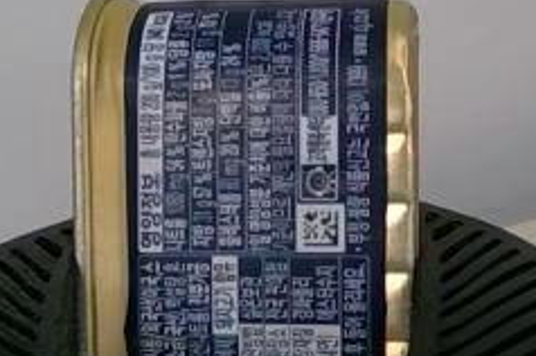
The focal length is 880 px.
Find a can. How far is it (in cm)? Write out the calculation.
Pixel: (246, 197)
Edge pixels: (82, 295), (408, 295)
Span in the image = 408 - 82 = 326 px
Real span ≈ 4.2 cm
Distance = focal length × real span / span in the image = 880 × 4.2 / 326 = 11.3 cm
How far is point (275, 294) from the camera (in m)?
0.113
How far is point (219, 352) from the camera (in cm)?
11.4
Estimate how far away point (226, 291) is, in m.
0.113
